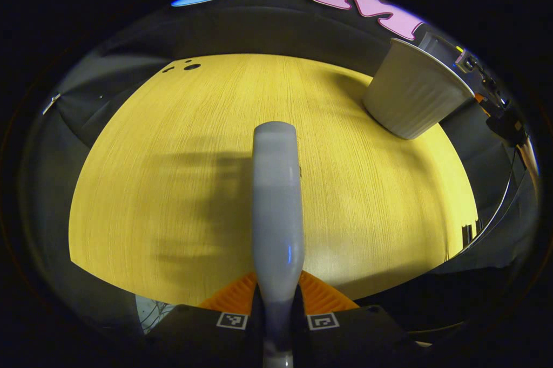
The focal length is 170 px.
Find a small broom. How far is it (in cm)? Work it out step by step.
Pixel: (277, 211)
Endpoints: (252, 253), (304, 252)
Apparent span = √((304 - 252)² + (253 - 252)²) = 52 px
True span ≈ 3.3 cm
Distance = focal length · true span / apparent span = 170 · 3.3 / 52 = 10.8 cm
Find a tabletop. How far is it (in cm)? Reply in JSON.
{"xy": [161, 185], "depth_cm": 19.5}
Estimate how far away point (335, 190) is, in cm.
22.5
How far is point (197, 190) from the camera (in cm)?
20.0
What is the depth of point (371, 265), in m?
0.19
